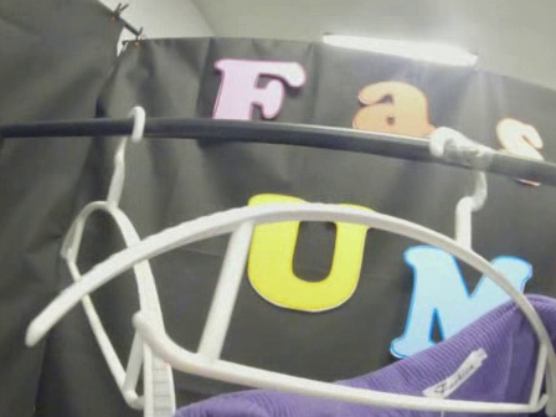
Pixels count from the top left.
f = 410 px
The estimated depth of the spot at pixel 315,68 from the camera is 120.6 centimetres.
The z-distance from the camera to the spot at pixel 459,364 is 19.4 centimetres.
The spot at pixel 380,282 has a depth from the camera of 94.7 centimetres.
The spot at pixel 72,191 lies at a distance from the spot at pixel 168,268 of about 37.4 centimetres.
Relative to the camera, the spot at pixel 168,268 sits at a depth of 96.2 centimetres.
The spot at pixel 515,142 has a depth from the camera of 103.9 centimetres.
